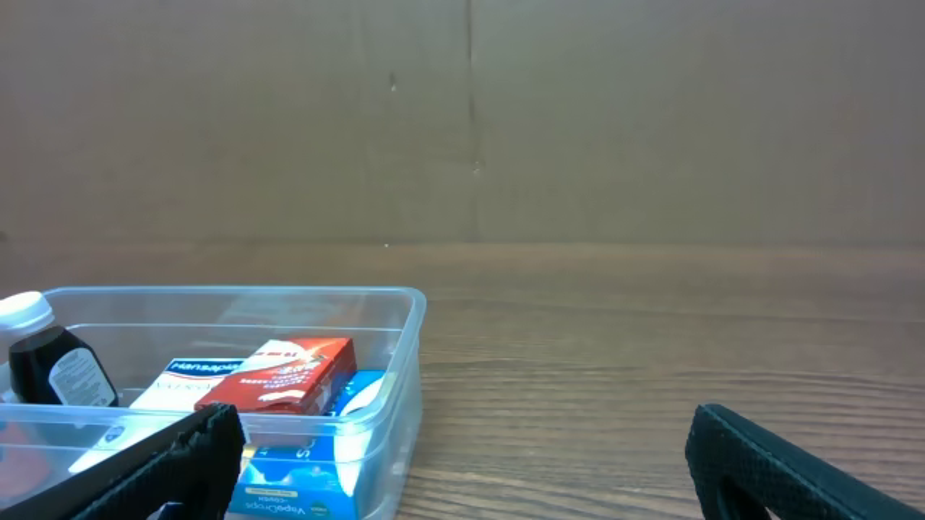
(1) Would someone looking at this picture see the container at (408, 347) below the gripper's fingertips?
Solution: No.
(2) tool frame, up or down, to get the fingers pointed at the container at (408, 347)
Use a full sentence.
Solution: To aim directly at the container at (408, 347), the end effector must shift, in its own frame, down.
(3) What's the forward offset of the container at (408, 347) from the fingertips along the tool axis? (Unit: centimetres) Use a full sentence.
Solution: The axial distance from the jaws to the container at (408, 347) is 15.1 cm.
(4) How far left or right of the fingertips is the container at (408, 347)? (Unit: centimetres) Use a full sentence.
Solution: The side-to-side move that centers the gripper on the container at (408, 347) is 3.0 cm to the left.
